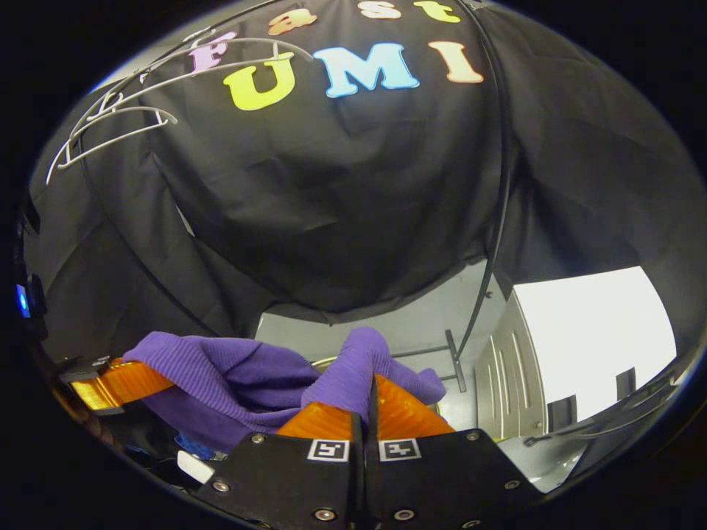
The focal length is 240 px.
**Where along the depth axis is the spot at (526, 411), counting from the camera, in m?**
Its depth is about 0.276m.

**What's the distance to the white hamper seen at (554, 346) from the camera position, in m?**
About 0.299m from the camera.

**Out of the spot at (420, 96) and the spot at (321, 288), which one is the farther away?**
My answer is the spot at (321, 288).

